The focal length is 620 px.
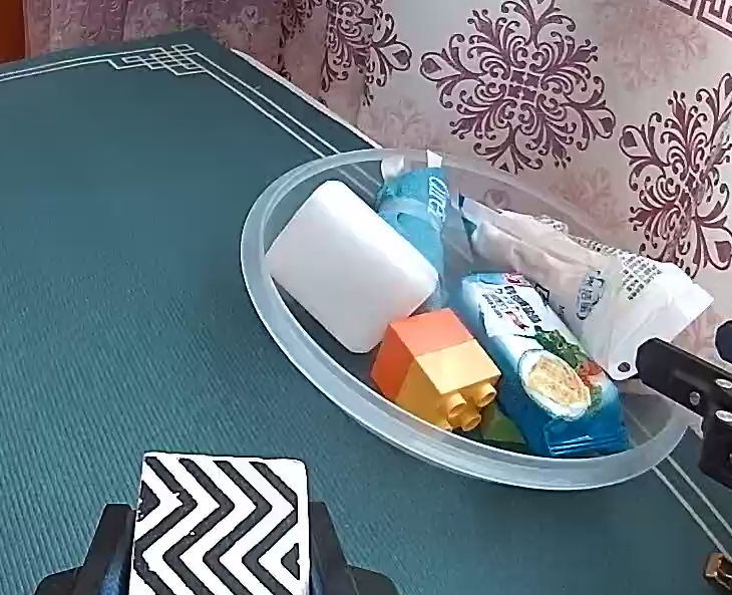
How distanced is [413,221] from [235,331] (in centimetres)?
9.7

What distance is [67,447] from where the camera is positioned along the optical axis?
0.653 ft

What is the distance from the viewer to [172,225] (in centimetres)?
31.5

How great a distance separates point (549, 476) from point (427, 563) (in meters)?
0.051

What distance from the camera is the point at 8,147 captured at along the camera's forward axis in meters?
0.345

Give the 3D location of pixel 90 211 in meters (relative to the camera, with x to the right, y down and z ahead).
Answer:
(-0.147, -0.049, 0.309)

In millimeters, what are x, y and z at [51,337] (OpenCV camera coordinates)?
(-132, 16, 236)

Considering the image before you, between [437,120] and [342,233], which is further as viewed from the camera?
[437,120]

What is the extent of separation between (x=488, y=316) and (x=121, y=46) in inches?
17.50

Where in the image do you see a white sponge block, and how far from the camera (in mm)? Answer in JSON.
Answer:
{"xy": [346, 267], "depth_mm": 241}

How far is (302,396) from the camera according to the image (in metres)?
0.246

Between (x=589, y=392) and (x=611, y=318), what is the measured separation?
50 millimetres

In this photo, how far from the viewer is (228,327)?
26.6cm

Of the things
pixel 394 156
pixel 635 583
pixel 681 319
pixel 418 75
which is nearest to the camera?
pixel 635 583

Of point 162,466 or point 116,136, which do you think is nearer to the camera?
point 162,466

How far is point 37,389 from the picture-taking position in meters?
0.214

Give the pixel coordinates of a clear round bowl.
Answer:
[298, 338]

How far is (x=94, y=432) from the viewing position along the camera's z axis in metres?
0.206

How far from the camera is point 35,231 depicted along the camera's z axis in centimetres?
28.7

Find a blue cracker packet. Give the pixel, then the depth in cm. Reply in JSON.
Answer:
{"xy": [536, 373], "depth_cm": 23.0}
